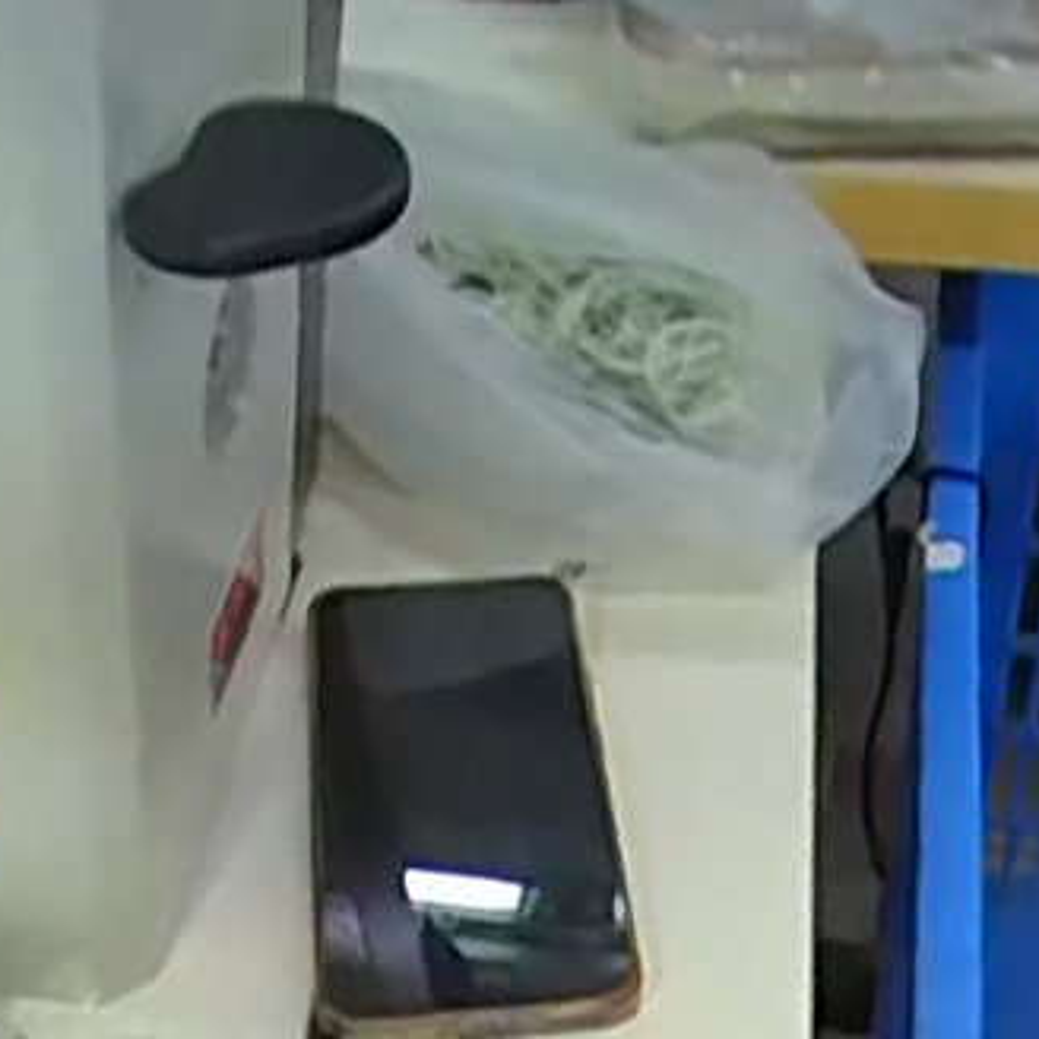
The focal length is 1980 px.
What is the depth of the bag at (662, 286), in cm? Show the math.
Edge pixels: (325, 317), (922, 317)
Actual size: about 18.2 cm
Size in pixels = 922 - 325 = 597 px
Depth = focal length * actual size / size in pixels = 1980 * 18.2 / 597 = 60.4 cm
